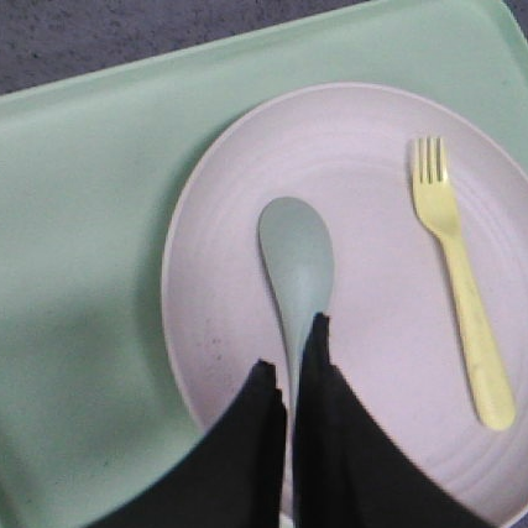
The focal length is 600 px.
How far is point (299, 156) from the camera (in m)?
0.299
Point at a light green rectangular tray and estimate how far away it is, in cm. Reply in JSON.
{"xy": [43, 188], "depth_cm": 25.7}
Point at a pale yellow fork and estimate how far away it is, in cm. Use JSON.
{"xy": [433, 192], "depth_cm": 33.1}
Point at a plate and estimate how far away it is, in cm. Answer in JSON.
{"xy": [325, 145], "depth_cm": 30.7}
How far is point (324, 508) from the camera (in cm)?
8.1
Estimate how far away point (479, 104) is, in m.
0.374
